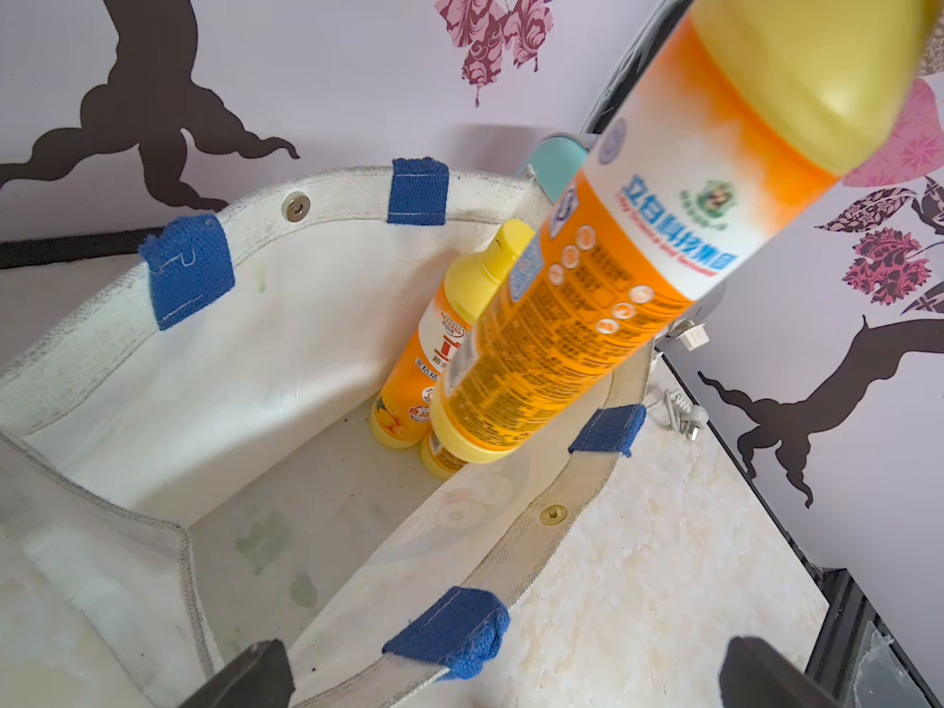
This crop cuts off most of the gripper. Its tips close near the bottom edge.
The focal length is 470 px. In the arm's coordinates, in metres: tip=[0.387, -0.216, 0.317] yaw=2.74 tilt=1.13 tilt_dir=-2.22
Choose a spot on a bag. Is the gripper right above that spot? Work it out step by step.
Bag: pixel (181, 468)
Going straight down, the gripper lands at: (389, 699)
Error right in the picture ≈ -0.102 m
Error up in the picture ≈ 0.119 m
Picture right, in the arm's axes = (cos(yaw), sin(yaw)) = (cos(2.74), sin(2.74)) = (-0.920, 0.391)
Picture up, in the arm's axes = (-sin(yaw), cos(yaw)) = (-0.391, -0.920)
Move = error right * picture right + error up * picture up = -0.102 * (-0.920, 0.391) + 0.119 * (-0.391, -0.920) = (0.047, -0.149) m
Goal = tip + move = (0.387, -0.216) + (0.047, -0.149) = (0.434, -0.365) m
Distance to move = sqrt(0.047^2 + (-0.149)^2) = 0.156 m
Lined up (within 0.02 m)? 0.156 >= 0.02, so no
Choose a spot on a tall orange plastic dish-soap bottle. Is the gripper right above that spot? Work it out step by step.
Tall orange plastic dish-soap bottle: pixel (765, 100)
Going straight down, the gripper lands at: (389, 699)
Error right in the picture ≈ 0.021 m
Error up in the picture ≈ 0.093 m
Picture right, in the arm's axes = (cos(yaw), sin(yaw)) = (cos(2.74), sin(2.74)) = (-0.920, 0.391)
Picture up, in the arm's axes = (-sin(yaw), cos(yaw)) = (-0.391, -0.920)
Move = error right * picture right + error up * picture up = 0.021 * (-0.920, 0.391) + 0.093 * (-0.391, -0.920) = (-0.056, -0.077) m
Goal = tip + move = (0.387, -0.216) + (-0.056, -0.077) = (0.331, -0.293) m
Distance to move = sqrt((-0.056)^2 + (-0.077)^2) = 0.095 m
Lined up (within 0.02 m)? 0.095 >= 0.02, so no
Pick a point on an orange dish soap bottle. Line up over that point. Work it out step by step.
Orange dish soap bottle: pixel (401, 416)
Going straight down, the gripper lands at: (389, 699)
Error right in the picture ≈ 0.032 m
Error up in the picture ≈ 0.207 m
Picture right, in the arm's axes = (cos(yaw), sin(yaw)) = (cos(2.74), sin(2.74)) = (-0.920, 0.391)
Picture up, in the arm's axes = (-sin(yaw), cos(yaw)) = (-0.391, -0.920)
Move = error right * picture right + error up * picture up = 0.032 * (-0.920, 0.391) + 0.207 * (-0.391, -0.920) = (-0.110, -0.178) m
Goal = tip + move = (0.387, -0.216) + (-0.110, -0.178) = (0.277, -0.394) m
Distance to move = sqrt((-0.110)^2 + (-0.178)^2) = 0.209 m
Lined up before moving (within 0.02 m)? 0.209 >= 0.02, so no
